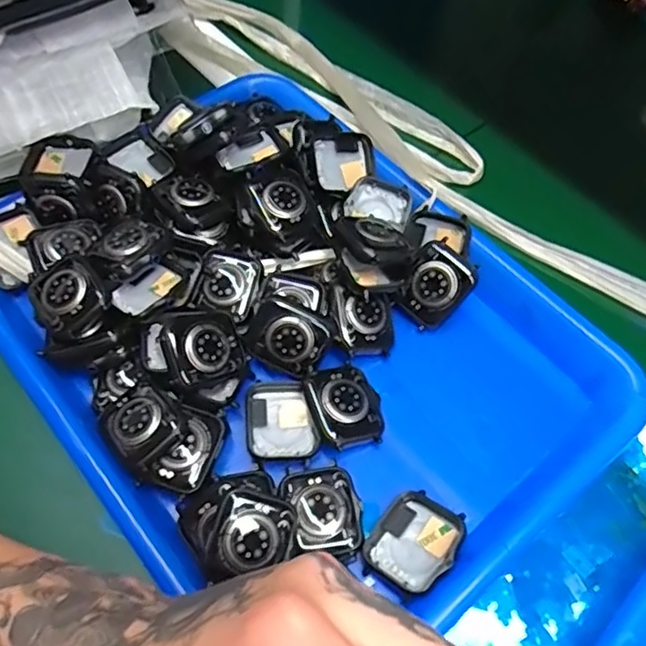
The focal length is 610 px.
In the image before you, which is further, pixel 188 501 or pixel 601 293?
pixel 601 293

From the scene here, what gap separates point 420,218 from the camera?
36.0cm

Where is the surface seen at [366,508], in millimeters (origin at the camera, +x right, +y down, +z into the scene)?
(21, 92, 300)

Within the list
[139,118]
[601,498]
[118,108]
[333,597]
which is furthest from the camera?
[139,118]

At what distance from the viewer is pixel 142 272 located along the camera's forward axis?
33.3 centimetres

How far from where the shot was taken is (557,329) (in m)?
0.336

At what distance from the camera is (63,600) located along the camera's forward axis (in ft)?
0.682

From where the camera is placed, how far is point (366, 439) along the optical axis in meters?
0.312

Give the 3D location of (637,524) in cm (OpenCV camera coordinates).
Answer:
(15.8, 10.1, 30.7)

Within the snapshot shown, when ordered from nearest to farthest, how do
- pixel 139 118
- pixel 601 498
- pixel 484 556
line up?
1. pixel 484 556
2. pixel 601 498
3. pixel 139 118

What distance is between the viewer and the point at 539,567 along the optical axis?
291mm

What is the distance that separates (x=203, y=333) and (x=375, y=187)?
14.0 centimetres

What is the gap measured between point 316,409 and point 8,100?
241 mm

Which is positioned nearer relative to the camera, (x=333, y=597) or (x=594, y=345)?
(x=333, y=597)

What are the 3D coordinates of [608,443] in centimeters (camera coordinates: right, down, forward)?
(13.9, 5.9, 29.9)

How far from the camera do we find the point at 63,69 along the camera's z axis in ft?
1.098

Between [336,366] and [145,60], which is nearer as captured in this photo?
[336,366]

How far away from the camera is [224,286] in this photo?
1.124 ft

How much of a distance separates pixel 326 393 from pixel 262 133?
6.75 inches

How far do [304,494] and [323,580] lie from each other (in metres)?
0.118

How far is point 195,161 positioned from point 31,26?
0.355ft

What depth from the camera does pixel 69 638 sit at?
7.65 inches

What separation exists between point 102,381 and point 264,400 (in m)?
0.087
